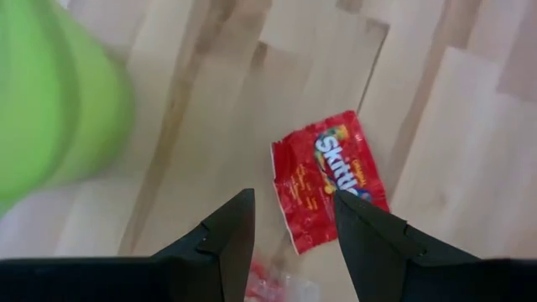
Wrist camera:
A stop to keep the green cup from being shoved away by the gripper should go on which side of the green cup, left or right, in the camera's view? left
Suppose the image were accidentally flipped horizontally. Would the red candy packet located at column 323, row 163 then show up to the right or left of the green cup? left
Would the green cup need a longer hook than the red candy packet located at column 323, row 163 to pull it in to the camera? no
